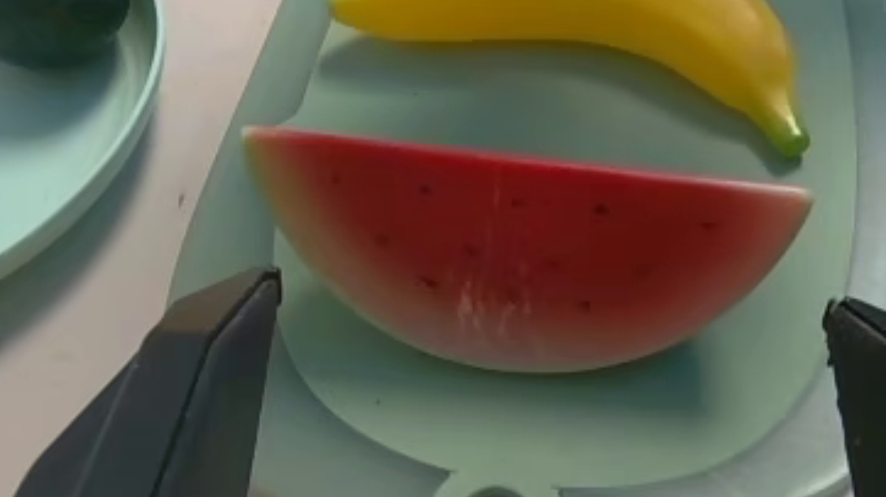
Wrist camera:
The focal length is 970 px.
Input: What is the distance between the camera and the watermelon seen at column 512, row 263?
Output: 23.1 centimetres
